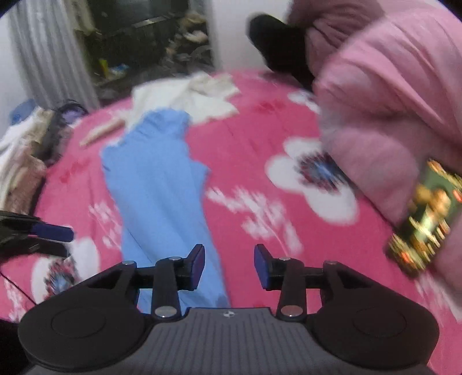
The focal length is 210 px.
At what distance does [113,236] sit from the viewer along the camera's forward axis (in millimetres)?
321

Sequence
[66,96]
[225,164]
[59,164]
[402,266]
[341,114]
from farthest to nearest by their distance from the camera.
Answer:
[66,96], [59,164], [225,164], [341,114], [402,266]

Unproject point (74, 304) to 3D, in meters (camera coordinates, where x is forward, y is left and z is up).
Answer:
(0.048, 0.048, -0.035)

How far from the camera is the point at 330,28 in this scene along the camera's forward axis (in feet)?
1.68

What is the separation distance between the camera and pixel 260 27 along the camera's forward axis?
61.0 centimetres

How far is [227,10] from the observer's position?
4.428 ft

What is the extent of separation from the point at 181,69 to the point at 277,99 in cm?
198.1

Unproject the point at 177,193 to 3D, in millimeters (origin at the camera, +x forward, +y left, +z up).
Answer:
(366, 88, 0)

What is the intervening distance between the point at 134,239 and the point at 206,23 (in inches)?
89.63

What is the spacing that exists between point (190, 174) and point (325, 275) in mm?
346

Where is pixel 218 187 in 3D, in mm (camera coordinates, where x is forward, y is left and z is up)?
(380, 17, 11)

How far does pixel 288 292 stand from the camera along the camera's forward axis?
0.07 metres

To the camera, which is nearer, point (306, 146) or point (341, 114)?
point (341, 114)

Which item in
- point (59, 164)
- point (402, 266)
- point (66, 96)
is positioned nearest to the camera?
point (402, 266)

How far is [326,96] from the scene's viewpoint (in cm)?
30.2

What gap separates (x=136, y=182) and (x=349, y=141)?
39.5 cm

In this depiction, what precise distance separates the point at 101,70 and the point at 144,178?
7.894ft

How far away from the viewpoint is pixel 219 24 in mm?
1459

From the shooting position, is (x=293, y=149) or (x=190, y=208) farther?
(x=293, y=149)

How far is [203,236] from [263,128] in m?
0.33

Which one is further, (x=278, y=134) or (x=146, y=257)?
(x=278, y=134)

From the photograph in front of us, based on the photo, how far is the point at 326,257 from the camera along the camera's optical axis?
10.20 inches

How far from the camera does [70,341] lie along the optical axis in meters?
0.03
